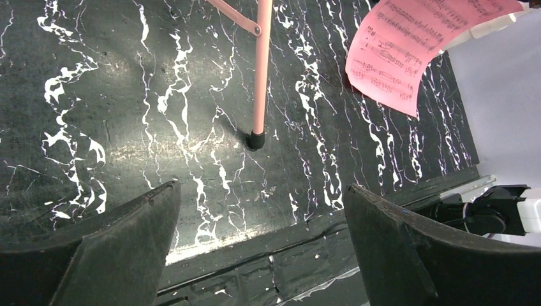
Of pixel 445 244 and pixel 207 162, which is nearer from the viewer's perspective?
pixel 445 244

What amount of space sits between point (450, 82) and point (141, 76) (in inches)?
28.96

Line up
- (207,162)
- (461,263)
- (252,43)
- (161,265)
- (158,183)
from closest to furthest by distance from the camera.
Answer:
(461,263) < (161,265) < (158,183) < (207,162) < (252,43)

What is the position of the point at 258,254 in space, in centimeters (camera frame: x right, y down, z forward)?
(-1.0, 13.0, 36.1)

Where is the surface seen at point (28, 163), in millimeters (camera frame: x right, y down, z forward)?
(-226, 7, 259)

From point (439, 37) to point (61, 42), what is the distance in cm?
56.6

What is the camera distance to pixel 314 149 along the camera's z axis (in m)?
0.436

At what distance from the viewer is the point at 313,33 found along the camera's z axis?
48.3cm

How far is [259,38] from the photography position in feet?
0.900

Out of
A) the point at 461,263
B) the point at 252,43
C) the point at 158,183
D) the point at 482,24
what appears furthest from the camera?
the point at 482,24

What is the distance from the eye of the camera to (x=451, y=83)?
702 mm

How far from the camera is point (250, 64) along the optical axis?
0.405 meters

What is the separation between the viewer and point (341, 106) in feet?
1.588

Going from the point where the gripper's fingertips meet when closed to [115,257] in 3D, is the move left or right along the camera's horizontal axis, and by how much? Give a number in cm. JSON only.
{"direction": "left", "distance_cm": 4.5}

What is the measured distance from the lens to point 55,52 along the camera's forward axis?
28.6 cm

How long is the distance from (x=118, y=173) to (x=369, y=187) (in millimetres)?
389

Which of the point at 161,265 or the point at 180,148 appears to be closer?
the point at 161,265

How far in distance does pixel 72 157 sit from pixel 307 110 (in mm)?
321

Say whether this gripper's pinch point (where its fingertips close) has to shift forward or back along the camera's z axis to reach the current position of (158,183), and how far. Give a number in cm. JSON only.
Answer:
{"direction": "forward", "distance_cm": 16.4}

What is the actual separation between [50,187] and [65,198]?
16mm

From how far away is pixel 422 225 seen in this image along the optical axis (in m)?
0.086

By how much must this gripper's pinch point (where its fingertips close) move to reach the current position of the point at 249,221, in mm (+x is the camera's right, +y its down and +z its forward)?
(-19, 68, 210)

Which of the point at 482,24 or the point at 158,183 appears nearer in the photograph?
the point at 158,183

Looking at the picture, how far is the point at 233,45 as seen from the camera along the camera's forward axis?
39.7cm

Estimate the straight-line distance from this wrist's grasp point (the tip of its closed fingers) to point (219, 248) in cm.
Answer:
21.6

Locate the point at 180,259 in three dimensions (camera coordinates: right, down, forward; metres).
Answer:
(-0.097, 0.117, 0.312)

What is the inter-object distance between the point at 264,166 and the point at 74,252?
321mm
